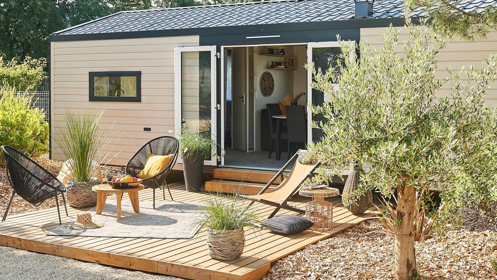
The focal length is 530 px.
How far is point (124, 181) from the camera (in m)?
5.410
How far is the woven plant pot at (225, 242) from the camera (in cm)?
414.8
